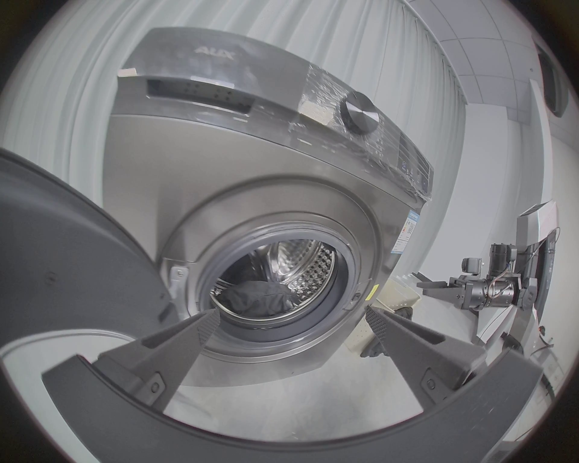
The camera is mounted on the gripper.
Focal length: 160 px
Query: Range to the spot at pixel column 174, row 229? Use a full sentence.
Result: The distance from the camera to the spot at pixel column 174, row 229 is 16.8 centimeters.
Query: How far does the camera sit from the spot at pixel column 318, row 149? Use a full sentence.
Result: Relative to the camera, the spot at pixel column 318, row 149 sits at a depth of 18.1 centimeters.
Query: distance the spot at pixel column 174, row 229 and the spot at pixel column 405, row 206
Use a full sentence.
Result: The estimated distance from the spot at pixel column 405, row 206 to the spot at pixel column 174, row 229 is 41.6 centimeters.
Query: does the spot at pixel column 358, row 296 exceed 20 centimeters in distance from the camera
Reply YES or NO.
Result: YES.
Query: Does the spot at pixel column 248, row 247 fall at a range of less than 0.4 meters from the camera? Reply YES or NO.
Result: YES.
